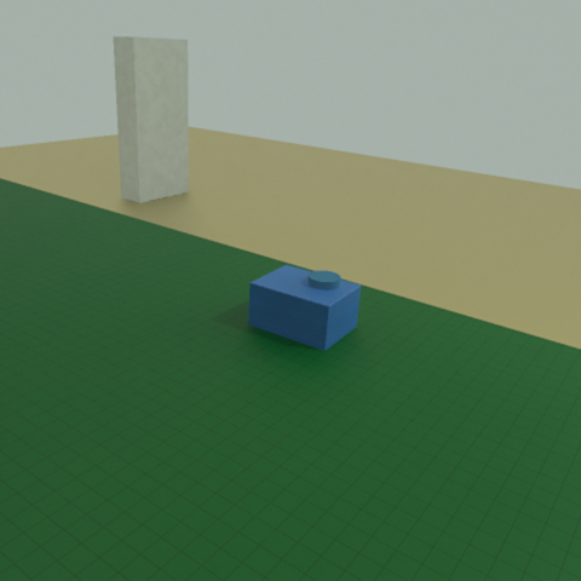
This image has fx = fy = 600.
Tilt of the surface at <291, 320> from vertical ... 0°
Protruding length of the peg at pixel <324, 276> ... 0.9 cm
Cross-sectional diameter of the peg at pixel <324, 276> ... 3.4 cm
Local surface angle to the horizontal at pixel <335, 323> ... 90°
